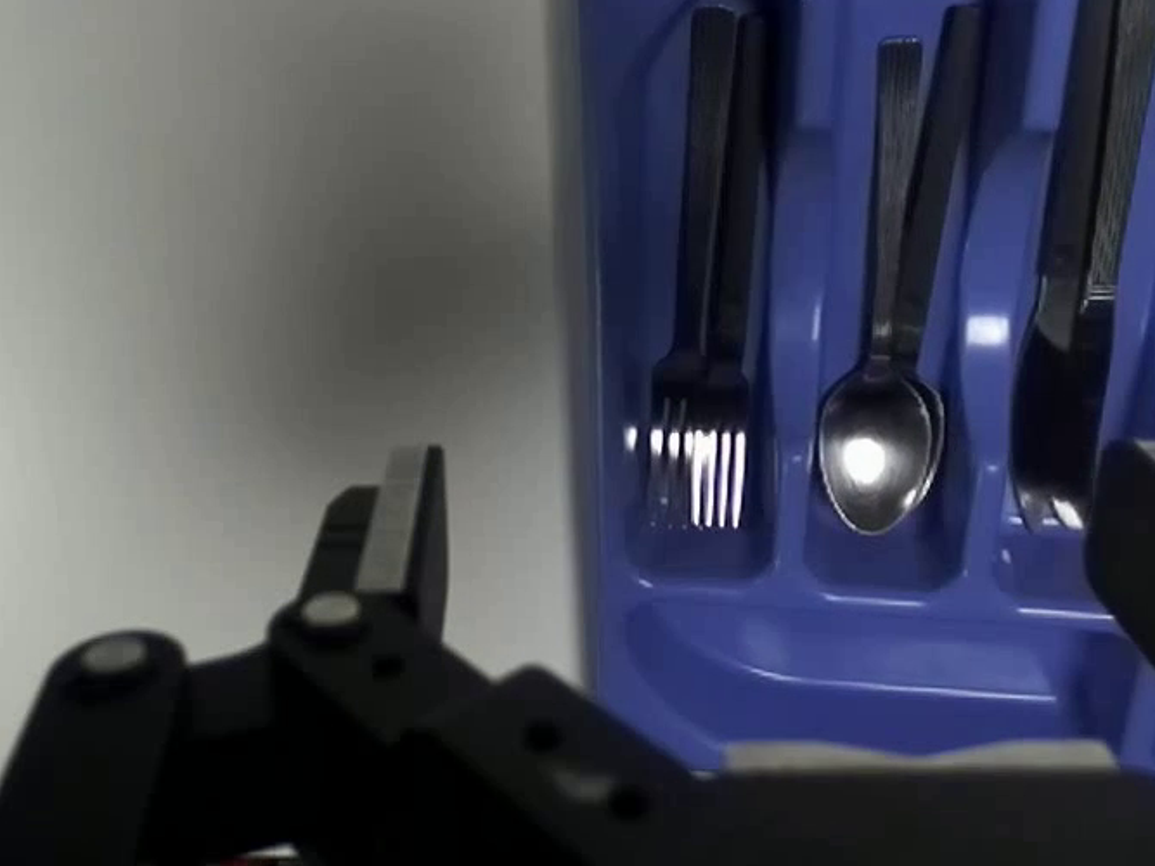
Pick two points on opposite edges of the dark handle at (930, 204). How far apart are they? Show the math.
Physical size ≈ 12.7 cm
Endpoints: (898, 360), (971, 5)
Apparent size = √((971 - 898)² + (360 - 5)²) = 362 px
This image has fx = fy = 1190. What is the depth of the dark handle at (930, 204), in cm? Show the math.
Distance = focal length · physical size / apparent size = 1190 · 12.7 / 362 = 41.7 cm
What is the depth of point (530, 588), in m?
0.527
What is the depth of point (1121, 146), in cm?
40.0
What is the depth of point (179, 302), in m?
0.491
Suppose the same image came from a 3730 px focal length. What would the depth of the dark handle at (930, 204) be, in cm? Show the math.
Distance = focal length · physical size / apparent size = 3730 · 12.7 / 362 = 130.9 cm
